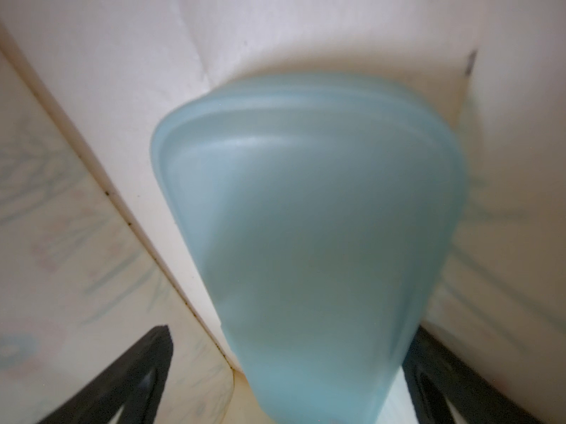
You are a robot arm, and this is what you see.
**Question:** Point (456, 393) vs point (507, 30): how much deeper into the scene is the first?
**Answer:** Roughly 2.3 cm.

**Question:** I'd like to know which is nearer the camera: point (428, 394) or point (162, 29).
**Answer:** Point (162, 29) is closer to the camera.

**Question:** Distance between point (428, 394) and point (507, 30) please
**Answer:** It comes to 9.8 cm.

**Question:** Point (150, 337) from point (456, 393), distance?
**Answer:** They're about 9.9 cm apart.

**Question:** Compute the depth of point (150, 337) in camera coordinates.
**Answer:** Estimated at 8.7 cm.

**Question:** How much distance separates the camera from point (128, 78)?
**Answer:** Maybe 7.3 cm.

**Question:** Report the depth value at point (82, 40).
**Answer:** I'd estimate 7.0 cm.

